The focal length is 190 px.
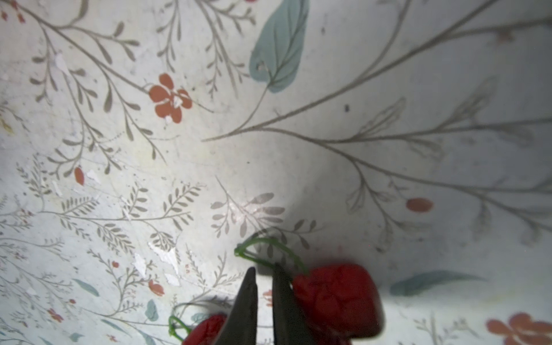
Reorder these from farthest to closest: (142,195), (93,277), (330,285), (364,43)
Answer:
(93,277)
(142,195)
(330,285)
(364,43)

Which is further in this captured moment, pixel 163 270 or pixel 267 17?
pixel 163 270

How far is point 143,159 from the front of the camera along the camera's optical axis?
0.10 metres

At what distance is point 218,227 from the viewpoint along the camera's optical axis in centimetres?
9.7

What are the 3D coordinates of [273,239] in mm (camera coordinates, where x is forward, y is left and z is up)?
(90, -3, -31)

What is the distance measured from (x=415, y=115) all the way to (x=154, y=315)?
189 millimetres

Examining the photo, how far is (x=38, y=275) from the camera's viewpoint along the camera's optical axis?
16.7 centimetres

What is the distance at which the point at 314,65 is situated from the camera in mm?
63

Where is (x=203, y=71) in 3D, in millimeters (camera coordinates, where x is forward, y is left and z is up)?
(73, 24, 34)

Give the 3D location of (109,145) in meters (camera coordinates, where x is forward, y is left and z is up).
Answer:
(0.097, 0.079, 0.011)

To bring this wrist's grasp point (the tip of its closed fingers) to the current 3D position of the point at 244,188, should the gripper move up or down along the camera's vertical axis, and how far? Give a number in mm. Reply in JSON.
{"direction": "up", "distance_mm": 42}

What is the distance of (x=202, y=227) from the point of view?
9.9 cm

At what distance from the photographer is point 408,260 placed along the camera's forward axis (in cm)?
7.6

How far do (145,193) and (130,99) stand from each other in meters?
0.04

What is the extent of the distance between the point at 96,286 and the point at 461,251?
8.73 inches

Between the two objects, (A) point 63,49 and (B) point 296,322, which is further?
(A) point 63,49

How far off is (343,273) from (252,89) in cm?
7.7

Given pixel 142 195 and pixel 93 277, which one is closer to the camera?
pixel 142 195

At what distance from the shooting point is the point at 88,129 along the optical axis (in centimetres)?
9.7

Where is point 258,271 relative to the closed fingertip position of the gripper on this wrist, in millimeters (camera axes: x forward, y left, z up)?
(5, 3, 1)

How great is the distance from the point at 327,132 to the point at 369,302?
6.4 cm

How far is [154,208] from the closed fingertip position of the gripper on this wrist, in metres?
0.07

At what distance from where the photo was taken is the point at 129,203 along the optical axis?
107 millimetres

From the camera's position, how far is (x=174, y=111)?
0.269 ft

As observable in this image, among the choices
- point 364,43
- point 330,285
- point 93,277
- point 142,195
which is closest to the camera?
point 364,43

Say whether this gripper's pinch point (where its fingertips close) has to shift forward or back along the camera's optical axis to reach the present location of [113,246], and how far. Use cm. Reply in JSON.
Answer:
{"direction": "forward", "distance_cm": 3.1}

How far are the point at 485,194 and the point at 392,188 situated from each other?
27mm
